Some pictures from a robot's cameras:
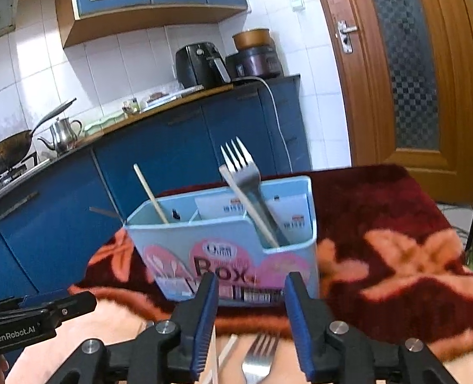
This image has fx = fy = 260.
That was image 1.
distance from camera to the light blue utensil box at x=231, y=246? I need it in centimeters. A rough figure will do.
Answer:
22 centimeters
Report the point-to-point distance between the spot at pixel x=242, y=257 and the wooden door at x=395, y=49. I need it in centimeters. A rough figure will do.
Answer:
131 centimeters
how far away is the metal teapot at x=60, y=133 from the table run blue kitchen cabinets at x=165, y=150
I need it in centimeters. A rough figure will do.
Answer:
54 centimeters
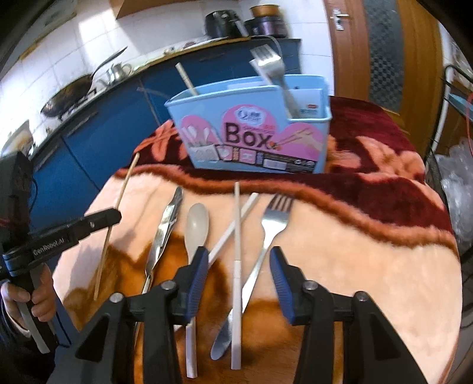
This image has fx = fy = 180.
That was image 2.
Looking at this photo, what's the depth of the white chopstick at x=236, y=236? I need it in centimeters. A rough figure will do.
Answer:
16 centimeters
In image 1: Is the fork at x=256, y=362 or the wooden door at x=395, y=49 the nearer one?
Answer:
the fork
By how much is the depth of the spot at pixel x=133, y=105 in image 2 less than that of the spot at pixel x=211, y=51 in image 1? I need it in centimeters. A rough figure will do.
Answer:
63 centimeters
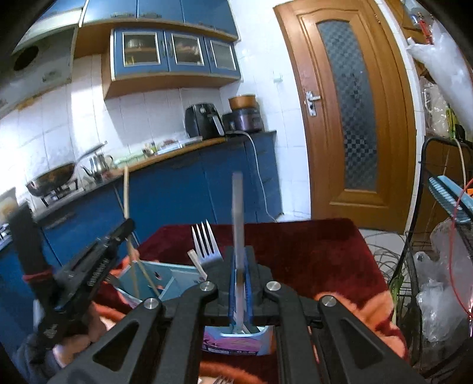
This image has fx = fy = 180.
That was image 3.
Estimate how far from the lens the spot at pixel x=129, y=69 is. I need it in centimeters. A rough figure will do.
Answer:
66 centimeters
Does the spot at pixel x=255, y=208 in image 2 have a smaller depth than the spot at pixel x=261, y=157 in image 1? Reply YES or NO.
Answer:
YES
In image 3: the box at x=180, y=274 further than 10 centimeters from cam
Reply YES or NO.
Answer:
YES
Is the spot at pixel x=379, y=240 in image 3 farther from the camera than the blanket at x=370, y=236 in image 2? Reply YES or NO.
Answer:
YES
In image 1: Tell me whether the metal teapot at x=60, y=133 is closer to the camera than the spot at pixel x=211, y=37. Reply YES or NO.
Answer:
YES
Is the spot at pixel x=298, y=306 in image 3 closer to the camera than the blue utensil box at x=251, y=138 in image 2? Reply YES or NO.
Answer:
YES
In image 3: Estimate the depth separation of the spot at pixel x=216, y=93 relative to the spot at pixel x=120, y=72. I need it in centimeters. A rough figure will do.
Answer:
88 centimeters
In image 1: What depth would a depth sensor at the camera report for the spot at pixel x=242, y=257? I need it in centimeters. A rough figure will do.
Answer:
22 centimeters
